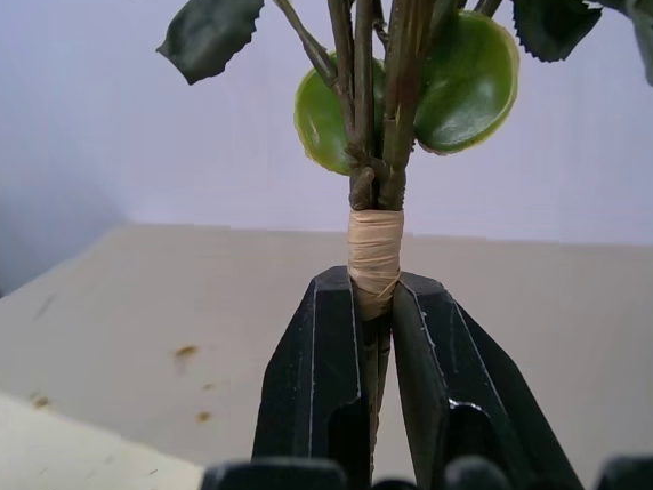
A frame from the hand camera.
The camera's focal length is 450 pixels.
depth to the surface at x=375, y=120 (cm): 8.9
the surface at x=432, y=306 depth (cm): 7.8
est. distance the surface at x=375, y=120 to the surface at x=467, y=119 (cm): 1.9
